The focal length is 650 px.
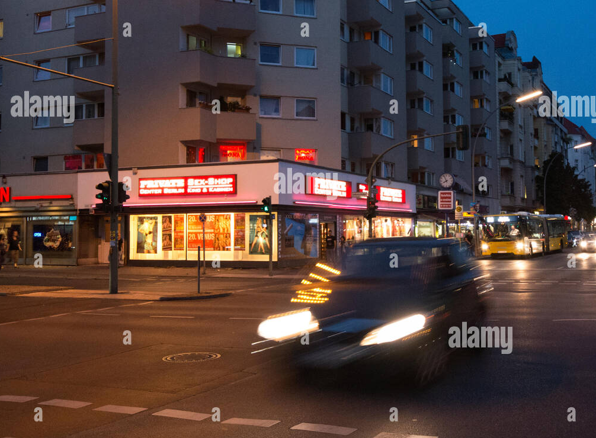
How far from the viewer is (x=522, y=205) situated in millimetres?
74748

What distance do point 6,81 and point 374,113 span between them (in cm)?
2314

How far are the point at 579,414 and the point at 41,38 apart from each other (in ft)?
132

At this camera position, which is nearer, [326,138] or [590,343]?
[590,343]

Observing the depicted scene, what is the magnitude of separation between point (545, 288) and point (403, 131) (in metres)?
27.6

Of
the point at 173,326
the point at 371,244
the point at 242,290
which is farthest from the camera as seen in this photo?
the point at 242,290

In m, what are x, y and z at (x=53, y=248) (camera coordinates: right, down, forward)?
(-13.59, 1.66, 36.43)

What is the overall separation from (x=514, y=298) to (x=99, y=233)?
26680 millimetres

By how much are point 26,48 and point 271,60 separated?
1576 cm

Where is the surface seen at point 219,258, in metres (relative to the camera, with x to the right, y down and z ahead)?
(-3.99, 2.00, 33.20)

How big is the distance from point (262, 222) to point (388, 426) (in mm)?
26969

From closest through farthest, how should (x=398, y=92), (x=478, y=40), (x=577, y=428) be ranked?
(x=577, y=428), (x=398, y=92), (x=478, y=40)

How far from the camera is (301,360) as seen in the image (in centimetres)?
724

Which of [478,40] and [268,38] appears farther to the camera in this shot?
[478,40]

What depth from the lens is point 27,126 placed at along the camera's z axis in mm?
39889

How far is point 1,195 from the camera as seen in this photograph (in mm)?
37850

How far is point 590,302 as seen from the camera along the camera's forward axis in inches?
607

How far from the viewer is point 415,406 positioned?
634 centimetres

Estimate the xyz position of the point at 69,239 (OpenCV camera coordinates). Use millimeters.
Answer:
(-12690, 1129, 36293)

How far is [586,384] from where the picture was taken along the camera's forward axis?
7.04m

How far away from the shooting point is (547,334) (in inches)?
417

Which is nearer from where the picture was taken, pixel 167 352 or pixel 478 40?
pixel 167 352

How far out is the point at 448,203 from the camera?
38.6 m
